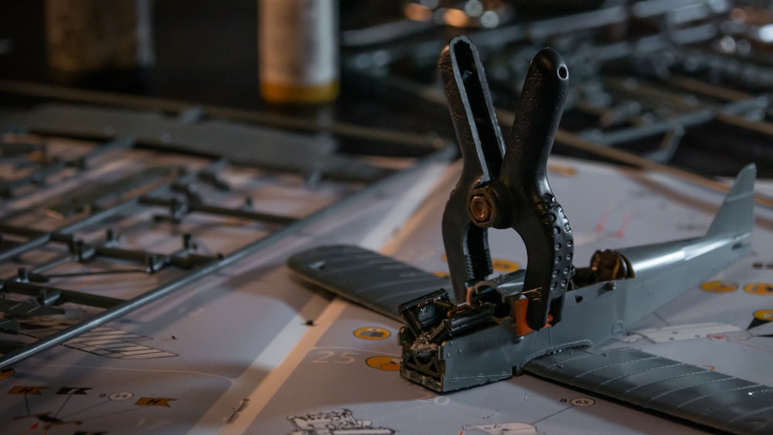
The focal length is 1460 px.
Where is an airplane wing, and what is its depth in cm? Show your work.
Position in the image: (365, 277)
Edges: (287, 260), (451, 296)
Apparent size = sqrt((451 - 287)^2 + (296 - 260)^2) = 168 px
Actual size ≈ 5.7 cm
Distance = focal length * actual size / apparent size = 1460 * 5.7 / 168 = 49.5 cm
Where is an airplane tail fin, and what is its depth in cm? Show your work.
Position in the image: (737, 206)
Edges: (724, 235), (754, 164)
Apparent size = sqrt((754 - 724)^2 + (235 - 164)^2) = 77 px
Actual size ≈ 2.7 cm
Distance = focal length * actual size / apparent size = 1460 * 2.7 / 77 = 51.2 cm
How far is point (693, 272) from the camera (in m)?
0.49
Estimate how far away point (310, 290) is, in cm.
50.8
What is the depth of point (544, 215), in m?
0.42
